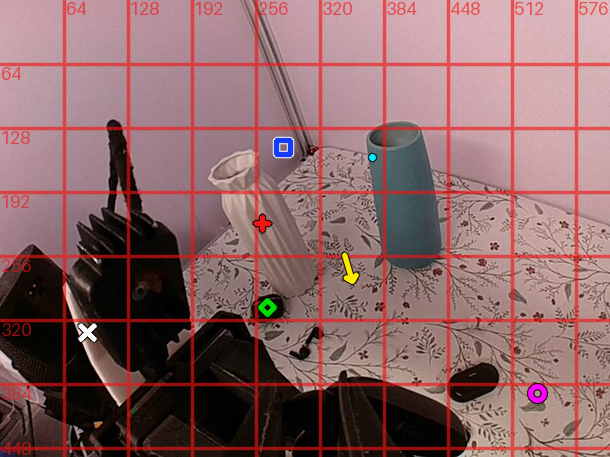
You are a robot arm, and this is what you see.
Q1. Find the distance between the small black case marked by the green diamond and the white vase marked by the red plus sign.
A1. Approximately 0.152 m.

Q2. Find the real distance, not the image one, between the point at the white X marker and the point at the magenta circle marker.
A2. Approximately 0.444 m.

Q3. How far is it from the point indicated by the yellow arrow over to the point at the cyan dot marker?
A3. Approximately 0.213 m.

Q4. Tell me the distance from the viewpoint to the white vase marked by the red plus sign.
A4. Approximately 0.418 m.

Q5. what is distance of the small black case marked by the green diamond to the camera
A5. Approximately 0.499 m.

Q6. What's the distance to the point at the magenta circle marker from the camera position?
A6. Approximately 0.291 m.

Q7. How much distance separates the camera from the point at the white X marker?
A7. Approximately 0.099 m.

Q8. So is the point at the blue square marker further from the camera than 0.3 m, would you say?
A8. Yes.

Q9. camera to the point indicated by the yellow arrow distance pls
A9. Approximately 0.511 m.

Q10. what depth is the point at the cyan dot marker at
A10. Approximately 0.387 m.

